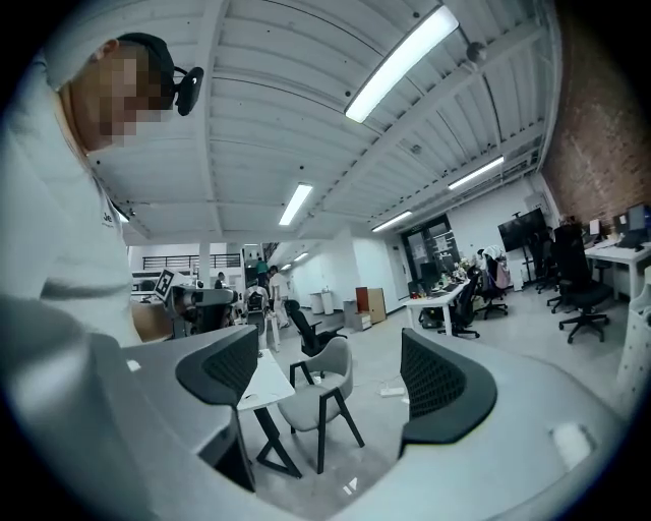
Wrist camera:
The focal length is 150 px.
<question>Is the surface at (249, 132) or is the surface at (425, 289) the farther one from the camera?</question>
<answer>the surface at (425, 289)</answer>
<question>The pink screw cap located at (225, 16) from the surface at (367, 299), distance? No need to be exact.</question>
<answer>pink screw cap not found</answer>
<question>Would you say the surface at (450, 268) is behind the surface at (441, 250), depth-wise, from the camera's view?</question>
<answer>nope</answer>
<question>Find a distant table. Give the pixel, then the depth in meters.</question>
<answer>(262, 386), 0.6 meters</answer>
